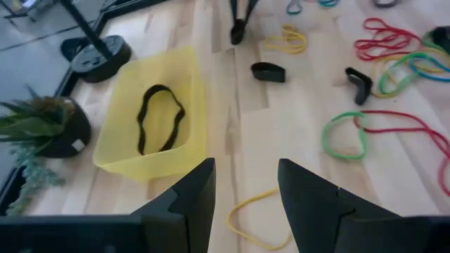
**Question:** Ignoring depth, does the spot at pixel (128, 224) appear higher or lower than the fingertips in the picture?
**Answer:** lower

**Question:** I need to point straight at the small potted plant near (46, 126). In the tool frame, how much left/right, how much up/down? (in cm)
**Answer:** left by 25.1 centimeters, down by 4.4 centimeters

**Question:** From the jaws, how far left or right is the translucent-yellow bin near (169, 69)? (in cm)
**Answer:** left by 10.6 centimeters

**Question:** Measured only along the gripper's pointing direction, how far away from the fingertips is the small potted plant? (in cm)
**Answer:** 18.5 centimeters

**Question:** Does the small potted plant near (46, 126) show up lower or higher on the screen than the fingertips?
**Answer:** higher

